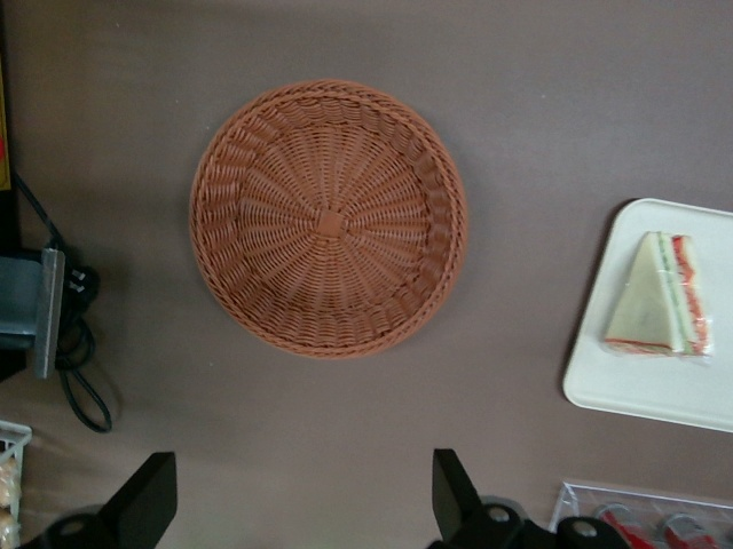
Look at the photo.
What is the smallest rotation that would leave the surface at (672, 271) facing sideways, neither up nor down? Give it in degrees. 44
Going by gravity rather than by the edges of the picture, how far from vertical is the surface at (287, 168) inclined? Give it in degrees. 87
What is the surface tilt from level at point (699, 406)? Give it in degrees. 0
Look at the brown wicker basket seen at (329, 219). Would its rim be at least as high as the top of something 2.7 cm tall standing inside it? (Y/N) Y.
